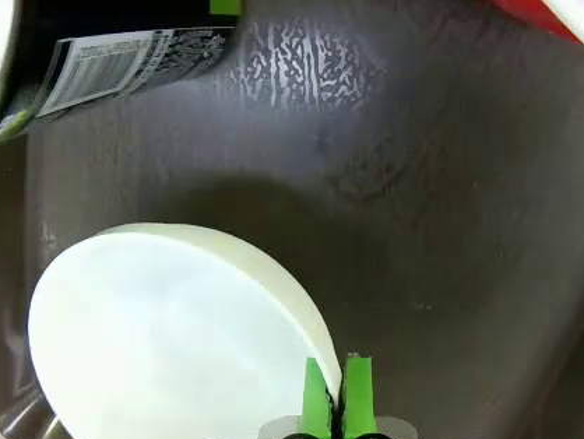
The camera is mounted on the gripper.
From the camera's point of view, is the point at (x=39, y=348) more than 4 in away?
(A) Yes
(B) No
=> A
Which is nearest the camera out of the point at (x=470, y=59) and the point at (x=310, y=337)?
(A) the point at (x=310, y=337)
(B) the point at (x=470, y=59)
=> A
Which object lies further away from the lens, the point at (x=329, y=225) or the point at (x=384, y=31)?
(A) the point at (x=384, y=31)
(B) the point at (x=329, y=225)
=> B
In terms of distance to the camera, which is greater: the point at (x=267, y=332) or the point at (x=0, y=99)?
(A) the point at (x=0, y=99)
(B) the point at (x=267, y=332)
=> B
